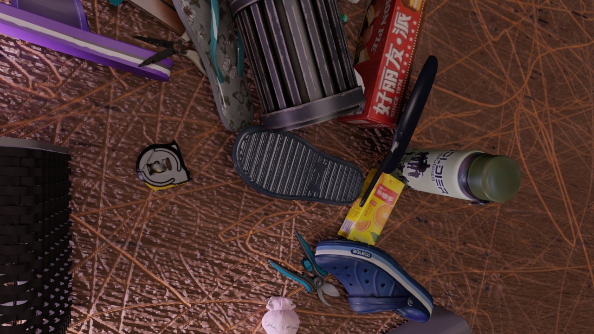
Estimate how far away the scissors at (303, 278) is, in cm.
72.9
